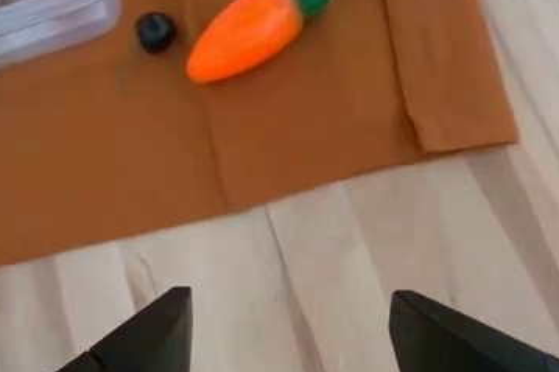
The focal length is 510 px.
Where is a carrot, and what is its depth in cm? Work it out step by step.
Position in the image: (256, 27)
Opposite edges: (234, 0), (278, 52)
Size in pixels = √((278 − 234)² + (52 − 0)²) = 68 px
Real size ≈ 3.9 cm
Depth = focal length × real size / size in pixels = 510 × 3.9 / 68 = 29.2 cm
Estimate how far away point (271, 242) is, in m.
0.30
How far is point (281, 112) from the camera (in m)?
0.30
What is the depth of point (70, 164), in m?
0.32
